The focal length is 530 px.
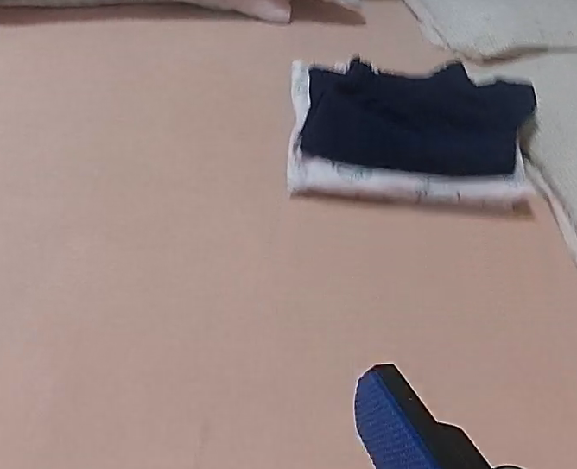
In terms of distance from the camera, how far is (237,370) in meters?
0.357

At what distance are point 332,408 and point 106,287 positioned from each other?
194 mm

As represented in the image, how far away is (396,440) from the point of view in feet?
0.313

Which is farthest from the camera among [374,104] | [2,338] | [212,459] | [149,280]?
[374,104]

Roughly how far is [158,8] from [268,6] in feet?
0.577

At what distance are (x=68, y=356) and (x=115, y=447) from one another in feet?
0.264

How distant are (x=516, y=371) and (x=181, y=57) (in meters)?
0.523

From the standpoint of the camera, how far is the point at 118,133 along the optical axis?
529mm

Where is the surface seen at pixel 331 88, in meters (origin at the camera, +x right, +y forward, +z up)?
(0.043, 0.490, 0.136)

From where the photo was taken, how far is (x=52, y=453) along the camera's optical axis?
0.981 ft

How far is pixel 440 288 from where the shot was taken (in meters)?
0.417

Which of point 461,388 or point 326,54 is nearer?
point 461,388

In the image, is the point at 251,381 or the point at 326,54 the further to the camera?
the point at 326,54

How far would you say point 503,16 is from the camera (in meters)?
0.669

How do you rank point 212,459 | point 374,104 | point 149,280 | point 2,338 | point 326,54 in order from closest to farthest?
point 212,459
point 2,338
point 149,280
point 374,104
point 326,54

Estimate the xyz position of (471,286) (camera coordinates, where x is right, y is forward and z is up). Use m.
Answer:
(0.151, 0.419, -0.042)

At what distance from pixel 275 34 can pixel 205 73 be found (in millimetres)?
138

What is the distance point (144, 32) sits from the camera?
27.12 inches

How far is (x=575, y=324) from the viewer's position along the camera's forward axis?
0.397 metres

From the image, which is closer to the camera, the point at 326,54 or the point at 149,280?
the point at 149,280

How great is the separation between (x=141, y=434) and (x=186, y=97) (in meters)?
0.387

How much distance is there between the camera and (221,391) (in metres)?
0.345

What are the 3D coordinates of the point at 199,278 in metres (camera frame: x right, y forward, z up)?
(-0.068, 0.408, -0.034)
